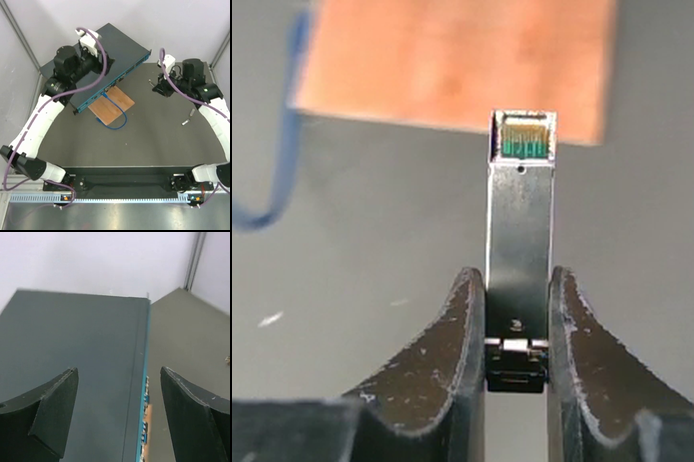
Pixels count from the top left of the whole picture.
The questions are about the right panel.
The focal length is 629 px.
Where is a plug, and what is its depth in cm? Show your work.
Location: (518, 216)
Endpoints: (513, 392), (523, 112)
Size in pixels = sqrt((523 - 513)**2 + (392 - 112)**2) = 280 px
Actual size ~ 5.8 cm
Distance = focal length * actual size / size in pixels = 629 * 5.8 / 280 = 13.0 cm
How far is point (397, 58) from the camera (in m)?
0.46
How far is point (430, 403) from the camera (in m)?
0.07
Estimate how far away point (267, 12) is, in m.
0.48
